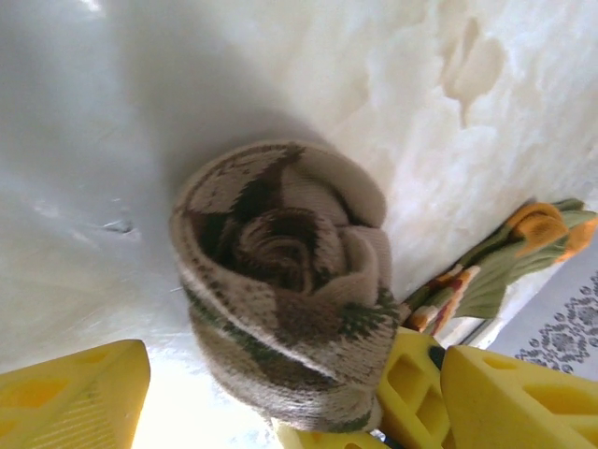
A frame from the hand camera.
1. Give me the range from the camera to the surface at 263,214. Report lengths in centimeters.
9.5 cm.
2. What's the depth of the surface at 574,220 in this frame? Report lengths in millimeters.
326 mm.
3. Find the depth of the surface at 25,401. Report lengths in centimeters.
7.0 cm.
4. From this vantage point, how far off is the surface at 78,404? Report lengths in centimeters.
6.5 cm.
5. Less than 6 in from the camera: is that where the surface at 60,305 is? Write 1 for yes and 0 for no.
1
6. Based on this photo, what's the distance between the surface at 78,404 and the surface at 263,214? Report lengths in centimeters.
5.5 cm.
